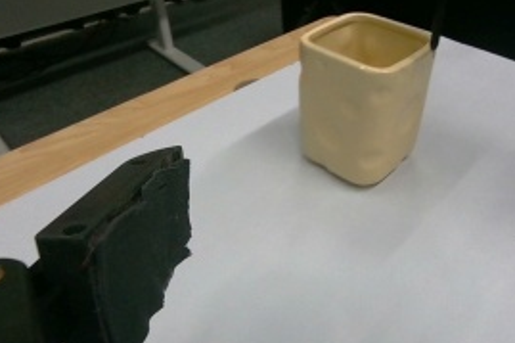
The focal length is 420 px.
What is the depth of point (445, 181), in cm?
35.4
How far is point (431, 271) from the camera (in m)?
0.286
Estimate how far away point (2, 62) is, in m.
1.711
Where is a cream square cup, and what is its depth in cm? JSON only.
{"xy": [366, 135], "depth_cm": 30.4}
